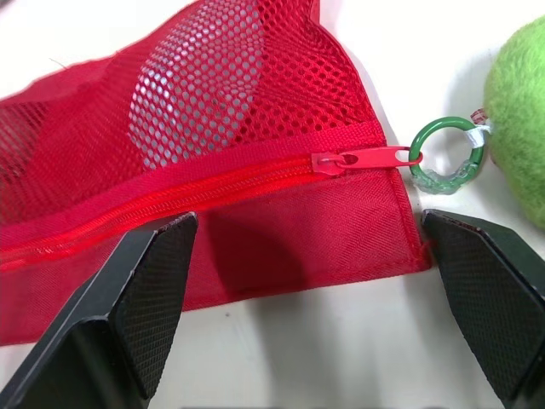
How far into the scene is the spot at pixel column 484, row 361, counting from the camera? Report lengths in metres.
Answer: approximately 0.073 m
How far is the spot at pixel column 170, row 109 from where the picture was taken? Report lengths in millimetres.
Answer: approximately 120 mm
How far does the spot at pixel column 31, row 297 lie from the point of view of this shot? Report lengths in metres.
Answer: approximately 0.122 m
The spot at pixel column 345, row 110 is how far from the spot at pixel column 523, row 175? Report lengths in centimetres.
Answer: approximately 5.2 cm
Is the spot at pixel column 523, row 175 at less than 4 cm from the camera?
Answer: nope
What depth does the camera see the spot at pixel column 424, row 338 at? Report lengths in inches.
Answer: approximately 3.7 in
